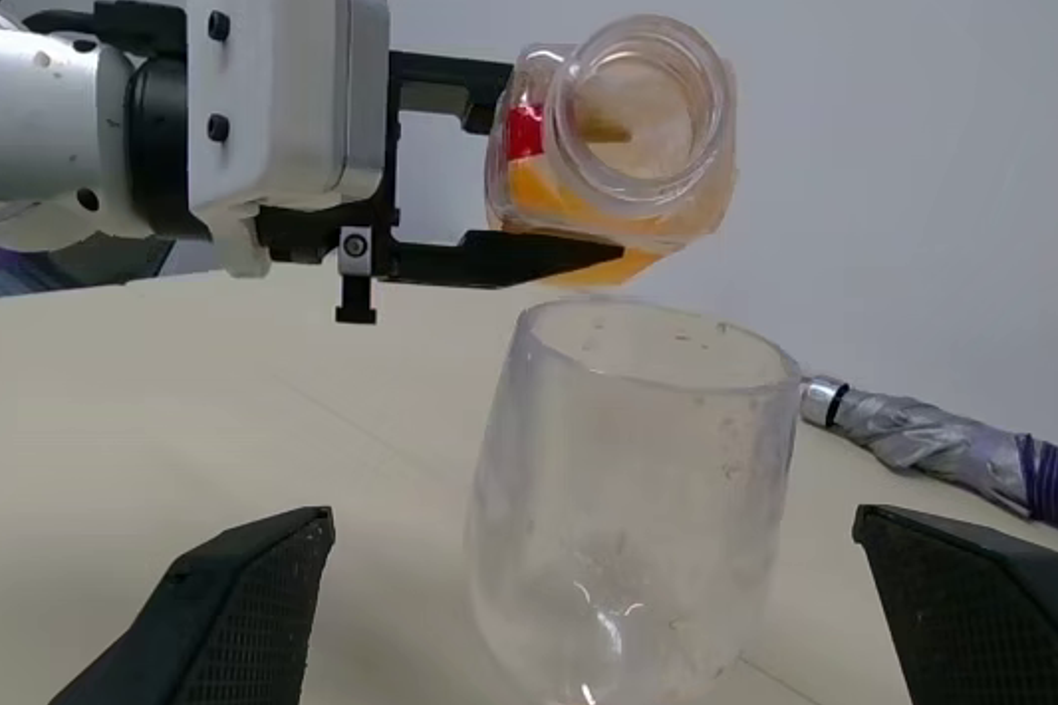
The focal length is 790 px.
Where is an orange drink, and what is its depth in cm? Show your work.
Location: (574, 203)
Edge pixels: (487, 149), (735, 149)
Size in the image = 735 - 487 = 248 px
Real size ~ 5.8 cm
Distance = focal length * real size / size in the image = 790 * 5.8 / 248 = 18.5 cm
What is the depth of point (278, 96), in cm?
14.6
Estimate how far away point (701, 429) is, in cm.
14.1
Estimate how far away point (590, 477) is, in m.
0.149
